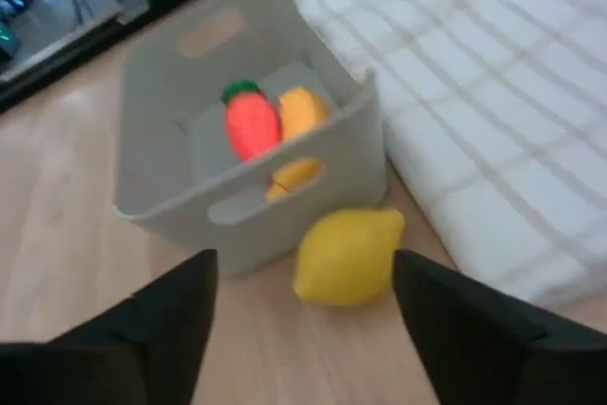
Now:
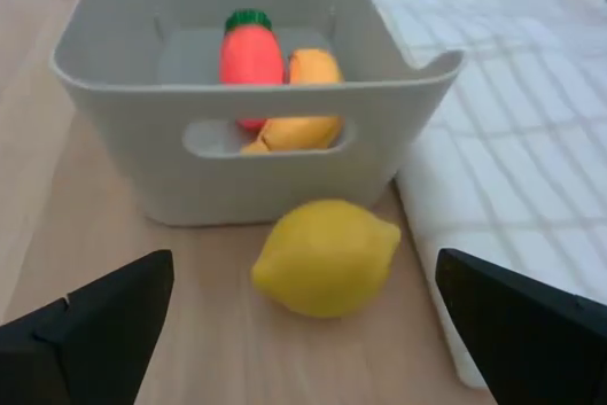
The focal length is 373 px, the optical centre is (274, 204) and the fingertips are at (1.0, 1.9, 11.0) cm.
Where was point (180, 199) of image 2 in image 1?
[233, 254]
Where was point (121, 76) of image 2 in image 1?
[165, 184]
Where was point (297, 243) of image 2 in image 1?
[318, 258]
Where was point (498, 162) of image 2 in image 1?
[481, 110]
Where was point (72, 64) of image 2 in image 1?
[131, 199]
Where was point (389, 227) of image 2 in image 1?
[389, 215]
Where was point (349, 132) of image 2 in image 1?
[321, 164]
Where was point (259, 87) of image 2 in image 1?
[252, 161]
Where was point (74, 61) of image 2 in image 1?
[131, 195]
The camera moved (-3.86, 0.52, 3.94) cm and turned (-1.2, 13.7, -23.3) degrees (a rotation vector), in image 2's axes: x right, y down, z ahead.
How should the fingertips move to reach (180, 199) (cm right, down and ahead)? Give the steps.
Same point in image 1: (233, 254)
Lens distortion: small
Without the rotation = (233, 254) rotated by (1.2, -13.7, 23.3) degrees = (125, 209)
Shift in x = 125 − 180 = -55 px
Pixels from centre = 125 − 274 = -149 px
Depth = (focal length × move right − pixels from centre × move ahead) / shift = (373 × (-3.86) − (-149) × 3.94) / (-55) = (-1439.78 − (-587.06)) / (-55) = -852.72 / (-55) = 15.5 cm
Right of the camera = (x − centre x) × depth / focal length = (180 − 274) × 15.5 / 373 = -3.9 cm
Down from the camera = (y − centre y) × depth / focal length = (199 − 204) × 15.5 / 373 = -0.2 cm
Offset = (right, down, depth) − fingertips = (-3.9, -0.2, 15.5) − (1.0, 1.9, 11.0) = (-4.9, -2.1, 4.5) cm
Between the fingers? no
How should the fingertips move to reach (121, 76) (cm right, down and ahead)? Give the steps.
Same point in image 1: (165, 184)
Lens distortion: small
Without the rotation = (165, 184) rotated by (1.2, -13.7, 23.3) degrees = (82, 109)
Shift in x = 82 − 121 = -39 px
Pixels from centre = 82 − 274 = -192 px
Depth = (focal length × move right − pixels from centre × move ahead) / shift = (373 × (-3.86) − (-192) × 3.94) / (-39) = (-1439.78 − (-756.48)) / (-39) = -683.3 / (-39) = 17.5 cm
Right of the camera ≈ -7.3 cm
Down from the camera ≈ -6.1 cm
Offset = (right, down, depth) − fingertips = (-7.3, -6.1, 17.5) − (1.0, 1.9, 11.0) = (-8.3, -8.0, 6.5) cm
Between the fingers? no
